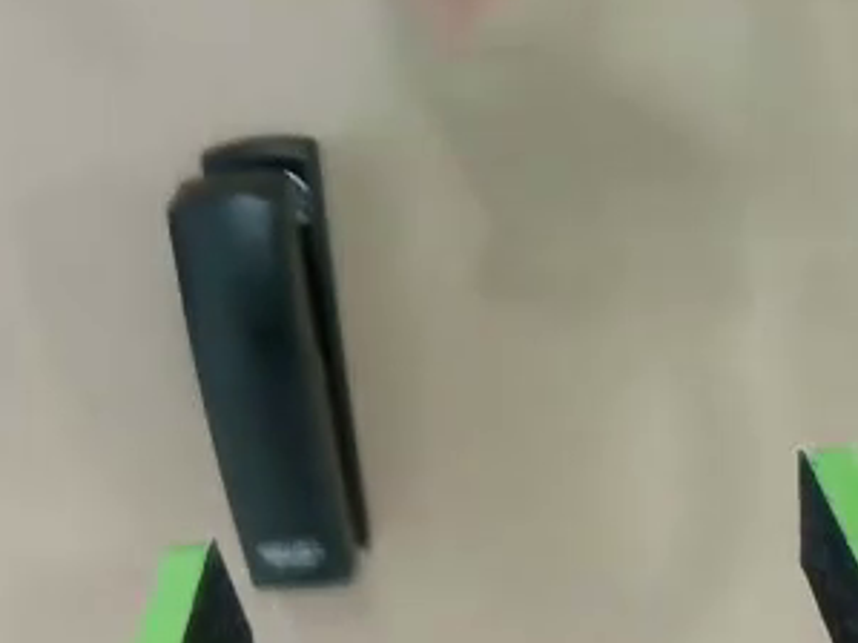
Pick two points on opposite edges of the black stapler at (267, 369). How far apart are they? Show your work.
Real span ~ 12.0 cm
Edges: (238, 142), (296, 584)
Apparent span = sqrt((296 - 238)**2 + (584 - 142)**2) = 446 px
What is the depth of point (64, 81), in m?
0.282
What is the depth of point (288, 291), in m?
0.238
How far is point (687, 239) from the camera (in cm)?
29.1
